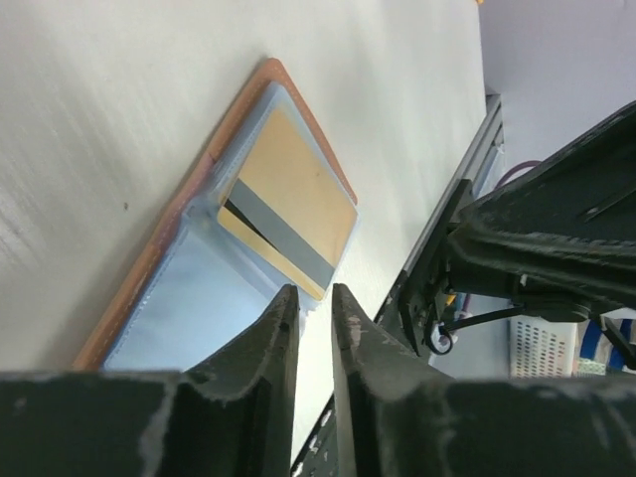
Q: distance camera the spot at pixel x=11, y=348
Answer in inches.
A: 4.5
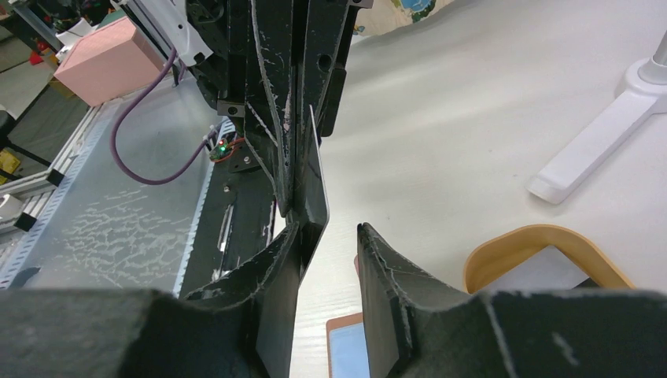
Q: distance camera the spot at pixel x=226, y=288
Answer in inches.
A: 3.0
